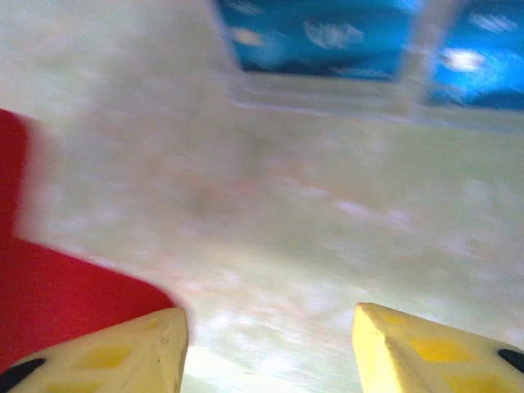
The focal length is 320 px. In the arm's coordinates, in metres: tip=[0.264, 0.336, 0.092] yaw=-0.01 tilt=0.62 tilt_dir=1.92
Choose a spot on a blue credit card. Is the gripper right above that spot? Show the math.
Blue credit card: pixel (337, 38)
Going straight down, the gripper lands at: (306, 286)
Error right in the picture ≈ 0.024 m
Error up in the picture ≈ 0.114 m
Picture right, in the arm's axes = (cos(yaw), sin(yaw)) = (cos(-0.01), sin(-0.01)) = (1.000, -0.010)
Picture up, in the arm's axes = (-sin(yaw), cos(yaw)) = (0.010, 1.000)
Move = error right × picture right + error up × picture up = 0.024 × (1.000, -0.010) + 0.114 × (0.010, 1.000) = (0.025, 0.114) m
New position = tip + move = (0.264, 0.336) + (0.025, 0.114) = (0.289, 0.450) m
Distance to move = √(0.025² + 0.114²) = 0.117 m
Lined up (within 0.02 m)? 0.117 ≥ 0.02, so no
